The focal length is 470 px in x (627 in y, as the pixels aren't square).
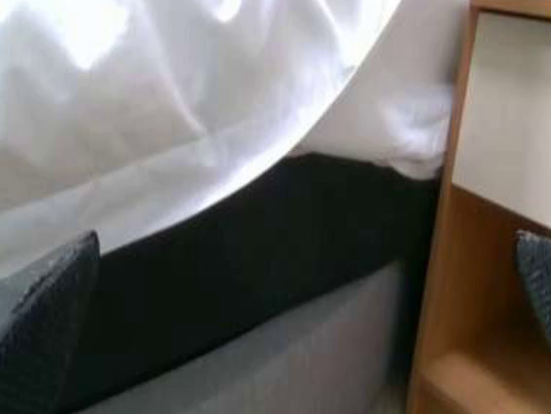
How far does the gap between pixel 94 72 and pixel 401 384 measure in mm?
617

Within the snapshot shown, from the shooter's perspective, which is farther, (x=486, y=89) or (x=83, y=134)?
(x=486, y=89)

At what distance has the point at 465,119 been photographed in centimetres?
55.3

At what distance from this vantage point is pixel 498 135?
528 mm

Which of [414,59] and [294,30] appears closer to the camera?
[294,30]

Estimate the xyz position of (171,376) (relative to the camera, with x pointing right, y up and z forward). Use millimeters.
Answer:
(-94, -116, 421)

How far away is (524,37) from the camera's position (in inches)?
19.58

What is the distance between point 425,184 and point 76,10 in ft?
1.496

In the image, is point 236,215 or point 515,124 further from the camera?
point 515,124

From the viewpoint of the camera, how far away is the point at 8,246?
25.8cm

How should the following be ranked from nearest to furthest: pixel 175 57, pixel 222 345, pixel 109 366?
pixel 175 57 → pixel 109 366 → pixel 222 345

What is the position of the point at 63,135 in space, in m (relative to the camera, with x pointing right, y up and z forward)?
(-0.114, 0.029, 0.252)

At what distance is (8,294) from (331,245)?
44.1 cm

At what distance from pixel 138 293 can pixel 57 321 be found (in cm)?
28.7

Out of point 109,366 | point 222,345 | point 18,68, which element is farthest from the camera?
point 222,345

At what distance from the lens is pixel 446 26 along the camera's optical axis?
0.517 m

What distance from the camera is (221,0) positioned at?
0.280 m

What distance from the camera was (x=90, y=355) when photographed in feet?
1.184

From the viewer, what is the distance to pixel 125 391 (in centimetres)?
39.5

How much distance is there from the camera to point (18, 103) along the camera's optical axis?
23.5 cm

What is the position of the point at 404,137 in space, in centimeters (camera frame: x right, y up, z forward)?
(14.0, 5.6, 51.6)

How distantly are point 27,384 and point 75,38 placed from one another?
0.621 ft

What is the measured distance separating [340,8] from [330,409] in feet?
1.267
